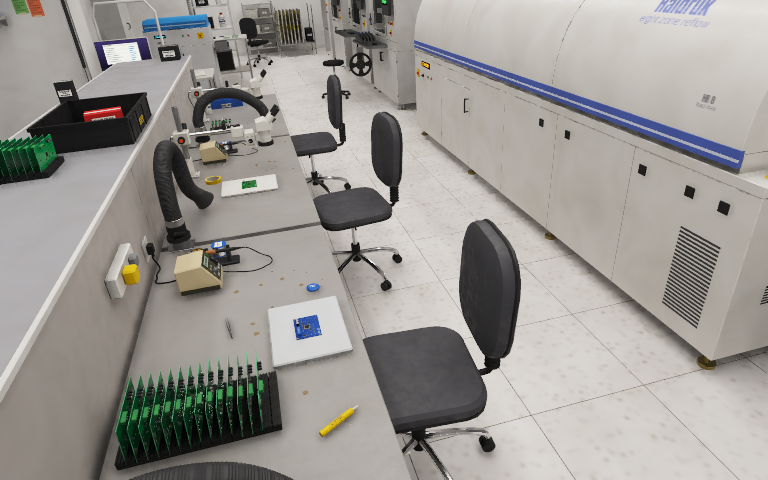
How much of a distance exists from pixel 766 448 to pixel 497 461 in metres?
1.06

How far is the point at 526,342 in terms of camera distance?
8.583ft

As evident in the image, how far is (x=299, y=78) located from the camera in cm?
965.9

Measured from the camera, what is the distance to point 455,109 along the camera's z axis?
469.9 centimetres

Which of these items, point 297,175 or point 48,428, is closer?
point 48,428

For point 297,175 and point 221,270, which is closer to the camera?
point 221,270

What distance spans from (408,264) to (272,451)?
7.289 ft

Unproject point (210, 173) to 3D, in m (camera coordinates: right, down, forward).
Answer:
(-1.044, -0.400, 3.021)

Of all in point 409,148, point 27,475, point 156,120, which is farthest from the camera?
point 409,148

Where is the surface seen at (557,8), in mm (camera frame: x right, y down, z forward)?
(1079, -1439, 3121)

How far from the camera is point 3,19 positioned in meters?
4.56

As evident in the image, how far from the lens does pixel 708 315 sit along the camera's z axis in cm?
224.3

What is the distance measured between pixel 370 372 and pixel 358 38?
688.7 centimetres

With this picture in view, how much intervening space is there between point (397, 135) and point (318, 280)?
1.22 m

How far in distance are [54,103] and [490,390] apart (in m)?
5.05

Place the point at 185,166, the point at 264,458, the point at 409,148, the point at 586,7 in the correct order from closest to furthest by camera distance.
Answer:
the point at 264,458, the point at 185,166, the point at 586,7, the point at 409,148

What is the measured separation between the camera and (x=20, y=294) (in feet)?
3.80

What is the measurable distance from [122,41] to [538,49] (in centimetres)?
440.1

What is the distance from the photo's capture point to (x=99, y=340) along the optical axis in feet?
4.51

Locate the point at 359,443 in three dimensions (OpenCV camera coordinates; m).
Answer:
(-0.060, 0.499, 1.230)

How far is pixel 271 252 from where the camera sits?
6.918 ft

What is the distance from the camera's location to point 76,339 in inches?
48.63

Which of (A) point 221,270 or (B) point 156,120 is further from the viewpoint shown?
(B) point 156,120
